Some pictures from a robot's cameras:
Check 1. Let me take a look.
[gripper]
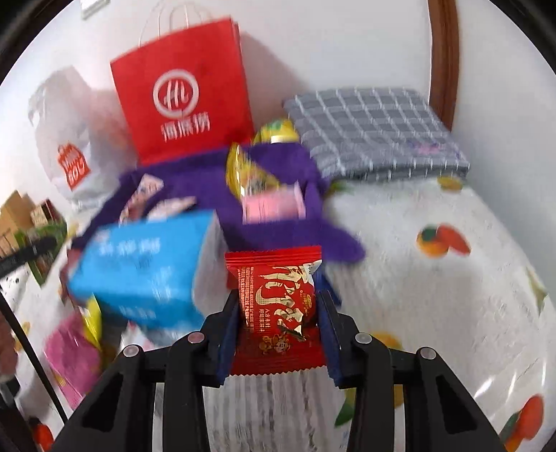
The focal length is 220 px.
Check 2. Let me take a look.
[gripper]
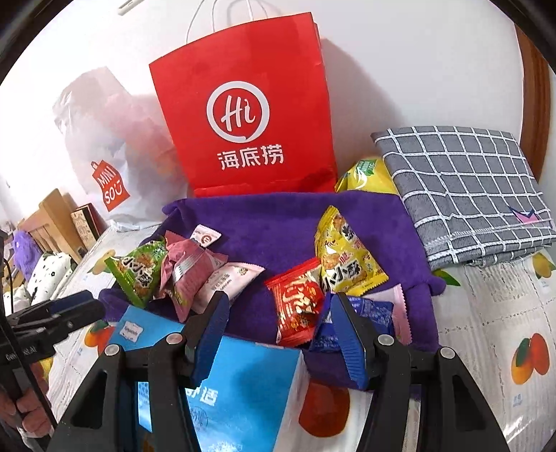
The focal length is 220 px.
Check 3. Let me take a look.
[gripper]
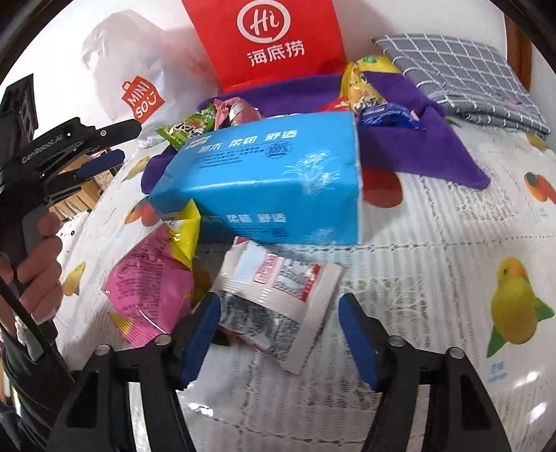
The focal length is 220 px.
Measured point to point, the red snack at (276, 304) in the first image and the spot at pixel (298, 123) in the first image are 0.335 meters apart.
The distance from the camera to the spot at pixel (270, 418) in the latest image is 0.086 meters.
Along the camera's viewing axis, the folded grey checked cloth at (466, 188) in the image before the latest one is 0.225 meters out.
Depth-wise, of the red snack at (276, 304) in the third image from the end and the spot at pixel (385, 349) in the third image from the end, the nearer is the spot at pixel (385, 349) in the third image from the end.
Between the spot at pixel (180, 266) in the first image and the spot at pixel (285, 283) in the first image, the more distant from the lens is the spot at pixel (180, 266) in the first image.
